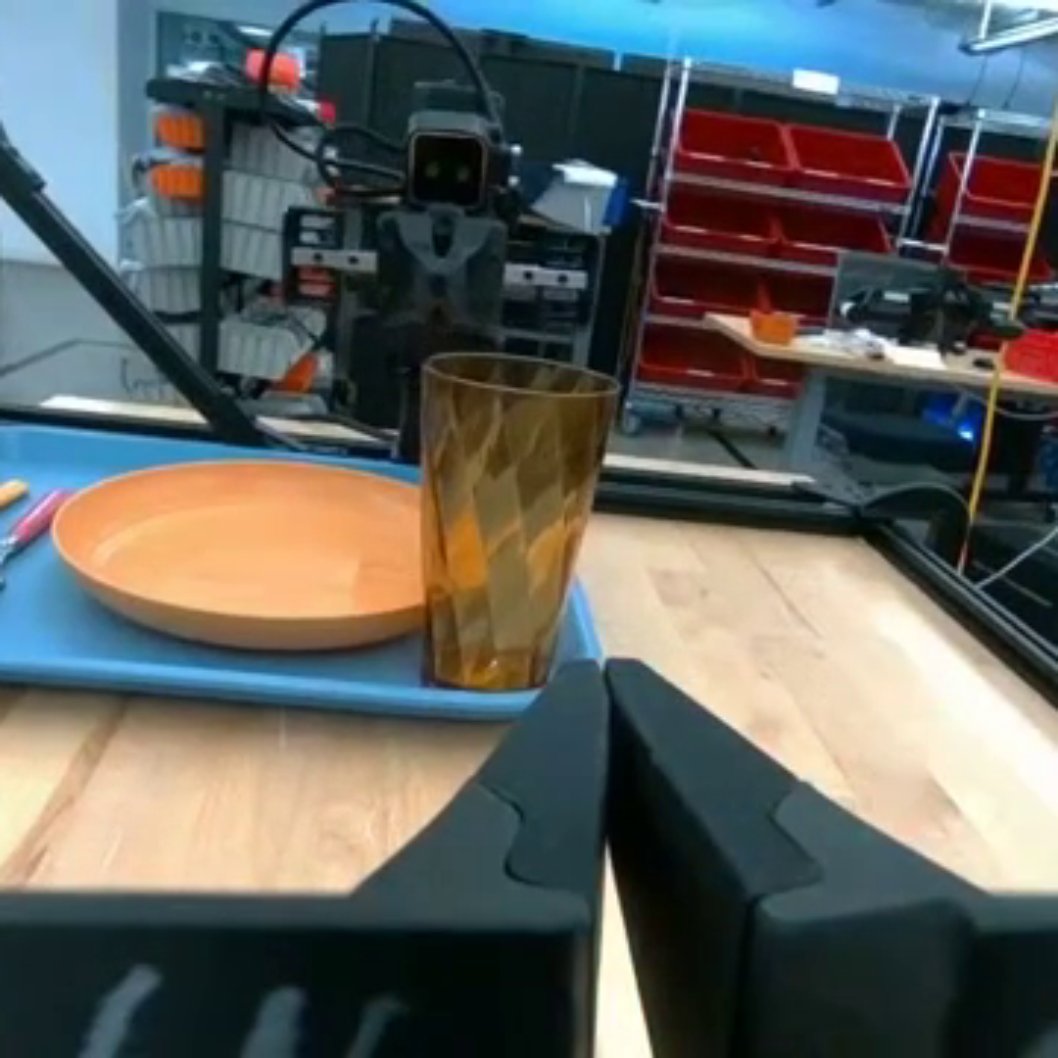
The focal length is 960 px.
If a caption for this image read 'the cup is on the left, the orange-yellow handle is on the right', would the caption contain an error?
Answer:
yes
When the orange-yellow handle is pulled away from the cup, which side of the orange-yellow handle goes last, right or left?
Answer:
right
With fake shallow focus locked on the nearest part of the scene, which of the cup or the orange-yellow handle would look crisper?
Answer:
the cup
